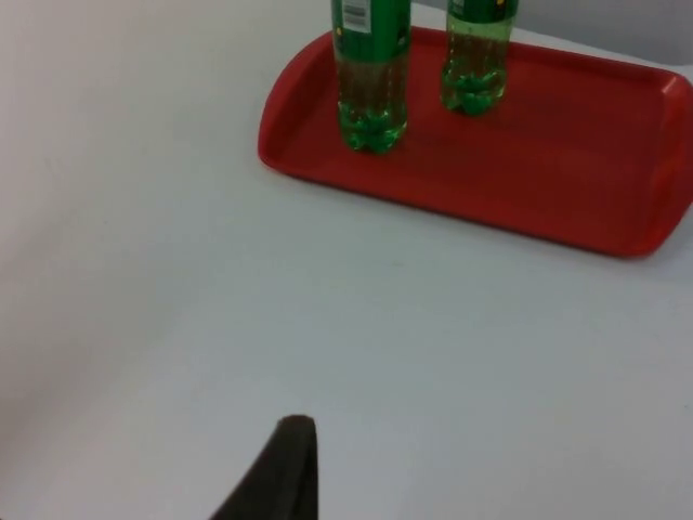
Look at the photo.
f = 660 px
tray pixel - (563, 163)
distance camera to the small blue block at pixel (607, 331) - not in the image
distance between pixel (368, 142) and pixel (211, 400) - 27.6 cm
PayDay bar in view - no
